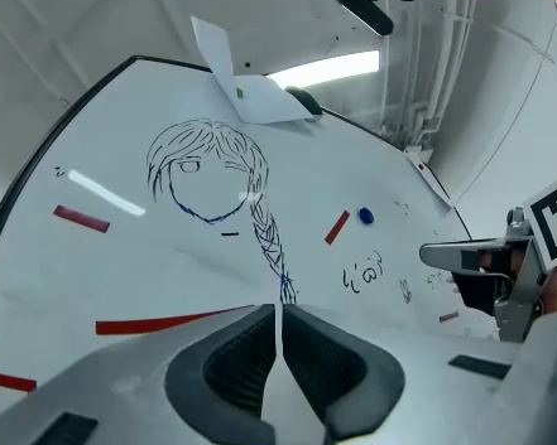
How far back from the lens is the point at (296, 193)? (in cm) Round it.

26 centimeters

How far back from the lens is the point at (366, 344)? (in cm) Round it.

7 centimeters

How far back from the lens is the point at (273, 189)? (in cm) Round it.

25 centimeters

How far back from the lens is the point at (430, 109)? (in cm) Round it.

161 centimeters

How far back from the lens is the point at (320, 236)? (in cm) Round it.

24 centimeters

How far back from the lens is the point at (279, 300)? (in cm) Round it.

18 centimeters

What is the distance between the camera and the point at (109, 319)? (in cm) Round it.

11 centimeters

